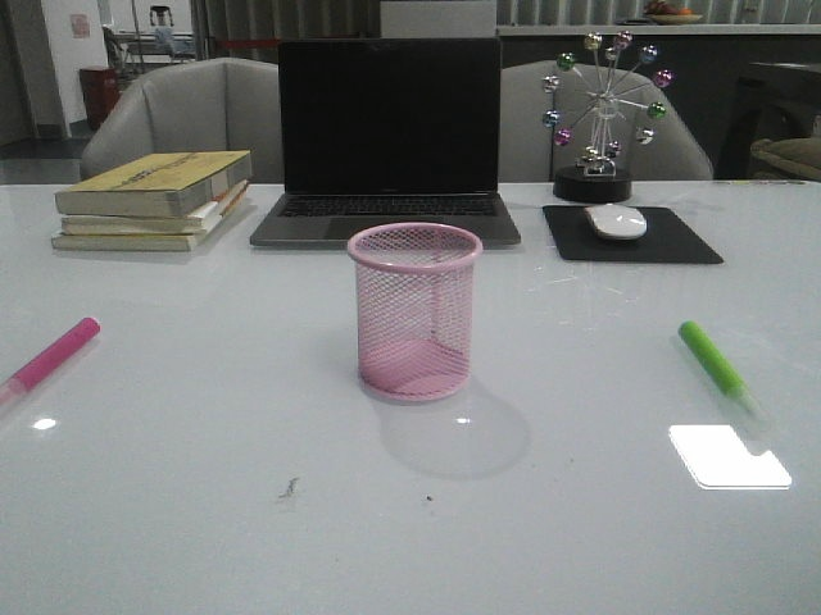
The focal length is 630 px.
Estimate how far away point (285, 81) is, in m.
0.857
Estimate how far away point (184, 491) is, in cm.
34.7
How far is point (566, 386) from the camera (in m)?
0.443
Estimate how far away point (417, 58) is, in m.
0.850
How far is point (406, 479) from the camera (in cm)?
35.5
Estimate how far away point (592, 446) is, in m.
0.382
